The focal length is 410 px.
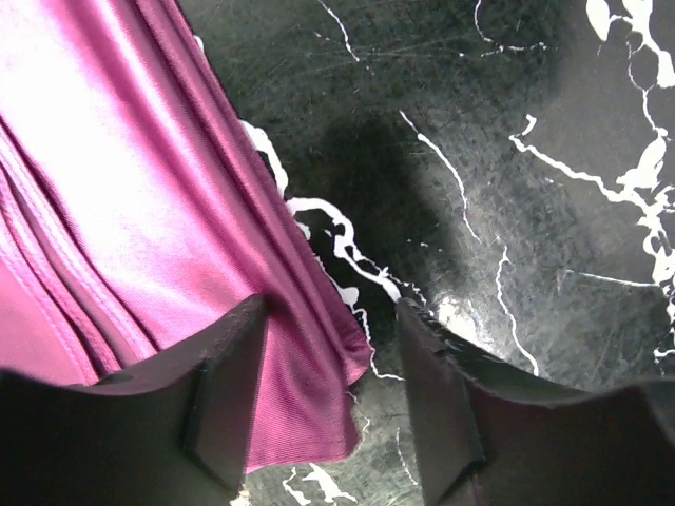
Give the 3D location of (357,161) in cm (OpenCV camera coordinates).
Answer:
(0.6, -3.4, 14.6)

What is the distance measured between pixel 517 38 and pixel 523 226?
63 millimetres

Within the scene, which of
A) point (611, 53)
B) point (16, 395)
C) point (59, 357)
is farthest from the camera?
point (59, 357)

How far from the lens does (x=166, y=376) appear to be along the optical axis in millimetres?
77

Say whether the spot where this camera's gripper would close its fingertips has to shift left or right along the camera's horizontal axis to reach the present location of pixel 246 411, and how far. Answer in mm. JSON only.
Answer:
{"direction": "left", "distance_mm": 25}

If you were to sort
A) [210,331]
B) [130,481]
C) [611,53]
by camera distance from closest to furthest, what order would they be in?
[130,481]
[210,331]
[611,53]

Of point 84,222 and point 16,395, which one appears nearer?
point 16,395

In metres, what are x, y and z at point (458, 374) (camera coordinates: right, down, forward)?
(0.024, 0.024, 0.083)

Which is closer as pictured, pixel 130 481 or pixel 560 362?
pixel 130 481

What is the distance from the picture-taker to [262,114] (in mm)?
145

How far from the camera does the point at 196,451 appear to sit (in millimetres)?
77

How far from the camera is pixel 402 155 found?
0.145 m

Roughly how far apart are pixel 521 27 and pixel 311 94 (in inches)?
2.90

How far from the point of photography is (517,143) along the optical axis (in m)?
0.142

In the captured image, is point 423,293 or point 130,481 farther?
point 423,293

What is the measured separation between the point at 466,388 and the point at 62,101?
0.164m

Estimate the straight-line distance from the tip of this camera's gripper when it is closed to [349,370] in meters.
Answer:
0.025

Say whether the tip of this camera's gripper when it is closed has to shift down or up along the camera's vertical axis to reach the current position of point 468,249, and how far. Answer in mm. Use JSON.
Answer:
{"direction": "up", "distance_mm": 22}

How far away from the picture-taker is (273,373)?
0.153 meters

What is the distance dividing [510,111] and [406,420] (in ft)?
0.393

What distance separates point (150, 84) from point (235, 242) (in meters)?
0.062

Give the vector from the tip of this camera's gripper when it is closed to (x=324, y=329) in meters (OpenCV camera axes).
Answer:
(-0.003, 0.007, 0.002)

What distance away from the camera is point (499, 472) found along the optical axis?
6.3cm

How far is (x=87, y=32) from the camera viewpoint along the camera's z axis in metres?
0.141

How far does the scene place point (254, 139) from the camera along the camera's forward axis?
0.147m

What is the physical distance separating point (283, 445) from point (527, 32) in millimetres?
171

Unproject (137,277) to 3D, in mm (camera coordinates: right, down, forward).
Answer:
(-74, 8, 151)
